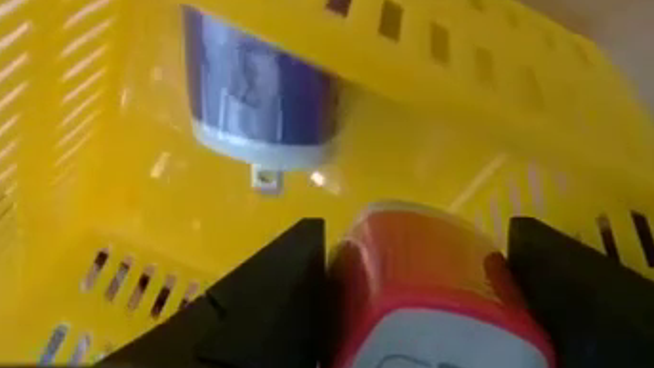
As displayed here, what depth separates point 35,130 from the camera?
0.405 ft

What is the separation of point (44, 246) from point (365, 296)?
0.352 feet

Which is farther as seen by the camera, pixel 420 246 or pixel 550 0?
pixel 550 0

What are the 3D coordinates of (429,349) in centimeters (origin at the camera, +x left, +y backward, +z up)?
(-1.2, -7.5, -2.0)

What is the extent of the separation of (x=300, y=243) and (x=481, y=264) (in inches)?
1.06

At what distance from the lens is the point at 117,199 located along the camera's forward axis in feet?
0.551

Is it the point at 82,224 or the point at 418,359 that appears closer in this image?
the point at 418,359

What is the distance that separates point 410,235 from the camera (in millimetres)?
89

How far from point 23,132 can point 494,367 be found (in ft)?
0.313

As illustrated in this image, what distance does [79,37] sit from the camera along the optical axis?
119 millimetres

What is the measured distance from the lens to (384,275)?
0.258ft

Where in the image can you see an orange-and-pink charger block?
[424,361]

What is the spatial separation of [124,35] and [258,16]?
0.278 feet

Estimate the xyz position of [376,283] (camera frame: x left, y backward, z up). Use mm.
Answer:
(-6, -78, -12)

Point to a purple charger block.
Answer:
[252, 79]

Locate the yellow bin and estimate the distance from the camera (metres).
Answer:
(29, 58), 0.108 metres

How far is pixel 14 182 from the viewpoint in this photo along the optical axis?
0.413 feet

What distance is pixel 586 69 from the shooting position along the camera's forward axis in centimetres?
9.6

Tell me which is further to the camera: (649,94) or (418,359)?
(649,94)

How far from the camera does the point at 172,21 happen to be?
131mm
